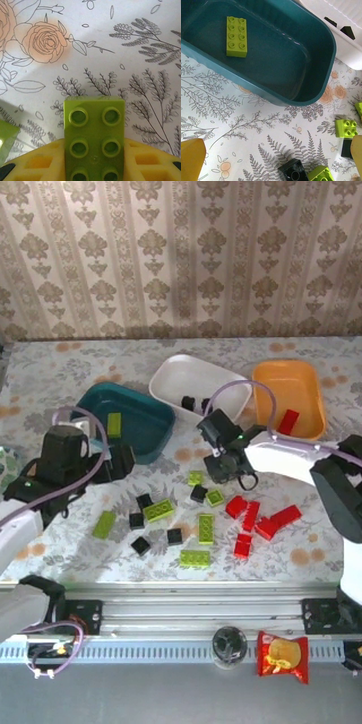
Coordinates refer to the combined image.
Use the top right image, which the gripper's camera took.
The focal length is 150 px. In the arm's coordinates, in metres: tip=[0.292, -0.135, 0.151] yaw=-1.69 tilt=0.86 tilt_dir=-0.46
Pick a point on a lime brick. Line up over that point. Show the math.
Lime brick: at (237, 36)
Spot straight below the gripper: (244, 144)
Gap right in the picture ≈ -0.025 m
Gap up in the picture ≈ 0.162 m
Picture right, in the arm's axes = (cos(yaw), sin(yaw)) = (cos(-1.69), sin(-1.69)) = (-0.119, -0.993)
Picture up, in the arm's axes = (-sin(yaw), cos(yaw)) = (0.993, -0.119)
Move = gap right × picture right + gap up × picture up = -0.025 × (-0.119, -0.993) + 0.162 × (0.993, -0.119) = (0.164, 0.006) m
New position = tip + move = (0.292, -0.135) + (0.164, 0.006) = (0.456, -0.129) m
Length of the move = √(0.164² + 0.006²) = 0.164 m
Lined up before moving (within 0.02 m)? 0.164 ≥ 0.02, so no
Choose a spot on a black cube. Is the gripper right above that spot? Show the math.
Black cube: at (293, 171)
Spot straight below the gripper: (244, 144)
Gap right in the picture ≈ 0.067 m
Gap up in the picture ≈ -0.037 m
Picture right, in the arm's axes = (cos(yaw), sin(yaw)) = (cos(-1.69), sin(-1.69)) = (-0.119, -0.993)
Picture up, in the arm's axes = (-sin(yaw), cos(yaw)) = (0.993, -0.119)
Move = gap right × picture right + gap up × picture up = 0.067 × (-0.119, -0.993) + (-0.037) × (0.993, -0.119) = (-0.045, -0.062) m
New position = tip + move = (0.292, -0.135) + (-0.045, -0.062) = (0.247, -0.197) m
Length of the move = √((-0.045)² + (-0.062)²) = 0.077 m
Lined up (within 0.02 m)? 0.077 ≥ 0.02, so no
